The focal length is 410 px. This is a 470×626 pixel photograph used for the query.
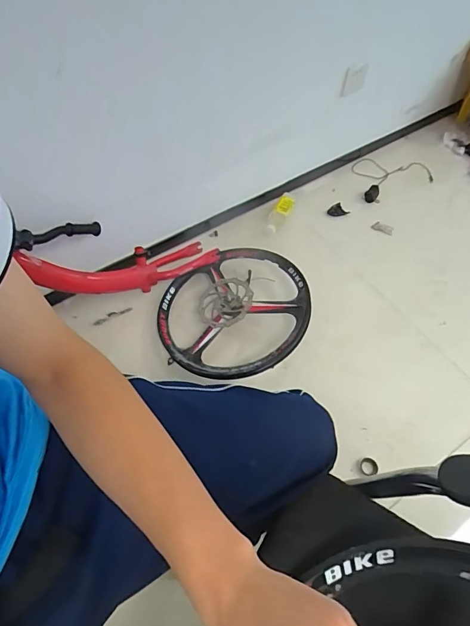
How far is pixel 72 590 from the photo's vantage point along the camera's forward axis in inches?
15.79

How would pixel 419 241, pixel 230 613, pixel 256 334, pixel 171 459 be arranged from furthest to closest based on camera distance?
pixel 419 241, pixel 256 334, pixel 171 459, pixel 230 613

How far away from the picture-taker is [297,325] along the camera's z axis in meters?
1.022

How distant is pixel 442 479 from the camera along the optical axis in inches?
14.92

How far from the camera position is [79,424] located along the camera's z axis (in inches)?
13.10

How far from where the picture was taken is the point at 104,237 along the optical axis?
105.4cm

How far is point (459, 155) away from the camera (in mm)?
1642

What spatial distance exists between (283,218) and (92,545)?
43.35 inches

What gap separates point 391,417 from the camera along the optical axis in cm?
101.8

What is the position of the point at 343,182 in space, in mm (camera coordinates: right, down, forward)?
(401, -483, 1515)

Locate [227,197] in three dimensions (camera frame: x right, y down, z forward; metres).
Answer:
(-0.022, -0.344, 1.211)

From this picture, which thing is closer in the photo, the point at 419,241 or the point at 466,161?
the point at 419,241

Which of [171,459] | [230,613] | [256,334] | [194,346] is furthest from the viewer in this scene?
[256,334]

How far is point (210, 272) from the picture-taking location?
1.194 m

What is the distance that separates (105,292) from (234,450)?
73.4cm

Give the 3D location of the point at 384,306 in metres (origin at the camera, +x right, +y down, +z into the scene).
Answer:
(0.454, -0.021, 1.242)

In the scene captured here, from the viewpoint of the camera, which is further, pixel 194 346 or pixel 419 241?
pixel 419 241

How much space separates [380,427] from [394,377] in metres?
0.155

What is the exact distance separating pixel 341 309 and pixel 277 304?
0.723 ft

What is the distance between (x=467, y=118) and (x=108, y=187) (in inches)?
63.54

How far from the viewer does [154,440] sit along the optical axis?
33.3 centimetres

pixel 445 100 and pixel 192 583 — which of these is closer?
pixel 192 583

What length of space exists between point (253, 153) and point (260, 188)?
0.265m
